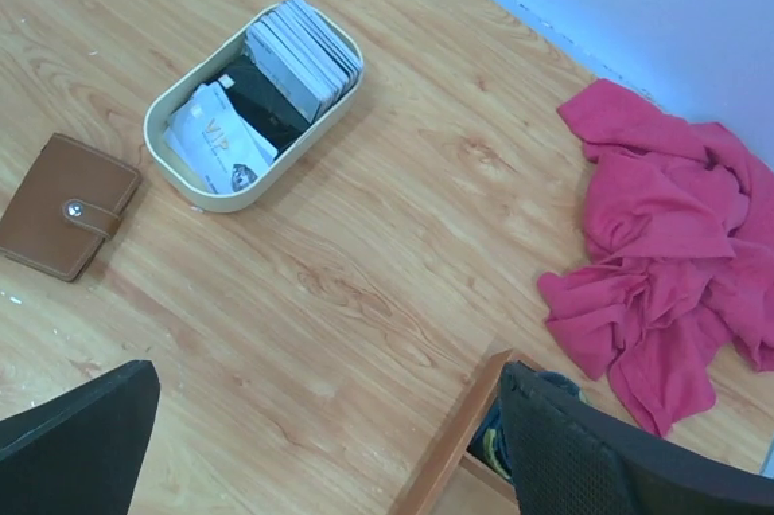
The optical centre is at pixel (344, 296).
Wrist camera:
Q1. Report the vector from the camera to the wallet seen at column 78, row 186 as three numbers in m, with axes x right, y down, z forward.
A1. (-0.203, -0.084, 0.441)

